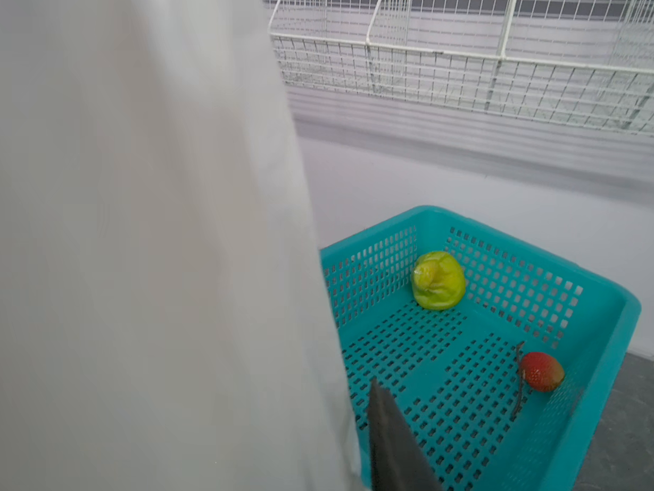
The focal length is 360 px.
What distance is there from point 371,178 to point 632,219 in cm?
33.1

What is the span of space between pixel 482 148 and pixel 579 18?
0.164 m

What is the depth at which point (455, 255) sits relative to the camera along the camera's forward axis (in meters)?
0.512

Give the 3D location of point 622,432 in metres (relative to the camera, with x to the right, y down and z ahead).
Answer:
(0.294, 0.172, 0.380)

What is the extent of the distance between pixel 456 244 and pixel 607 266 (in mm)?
185

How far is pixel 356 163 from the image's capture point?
1.820 ft

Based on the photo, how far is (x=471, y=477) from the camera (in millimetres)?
330

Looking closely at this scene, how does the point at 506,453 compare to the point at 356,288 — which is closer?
the point at 506,453

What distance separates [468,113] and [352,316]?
290 mm

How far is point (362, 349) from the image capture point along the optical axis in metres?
0.437

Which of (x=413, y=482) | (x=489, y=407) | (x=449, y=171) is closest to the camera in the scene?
(x=413, y=482)

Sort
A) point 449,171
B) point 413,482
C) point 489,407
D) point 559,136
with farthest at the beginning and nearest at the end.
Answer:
point 449,171, point 559,136, point 489,407, point 413,482

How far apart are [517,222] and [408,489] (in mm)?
500

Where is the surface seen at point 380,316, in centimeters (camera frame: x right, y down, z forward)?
(7.1, 8.5, 48.3)

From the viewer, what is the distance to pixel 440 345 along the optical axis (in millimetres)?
450

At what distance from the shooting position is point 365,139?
0.535 meters

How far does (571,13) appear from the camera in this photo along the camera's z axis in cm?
36.8

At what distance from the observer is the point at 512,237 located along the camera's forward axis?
1.532ft

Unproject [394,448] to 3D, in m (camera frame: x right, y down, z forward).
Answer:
(0.013, 0.037, 0.075)

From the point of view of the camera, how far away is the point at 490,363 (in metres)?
0.437

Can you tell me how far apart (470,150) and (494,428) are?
310 millimetres

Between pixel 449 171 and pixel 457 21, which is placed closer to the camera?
pixel 457 21
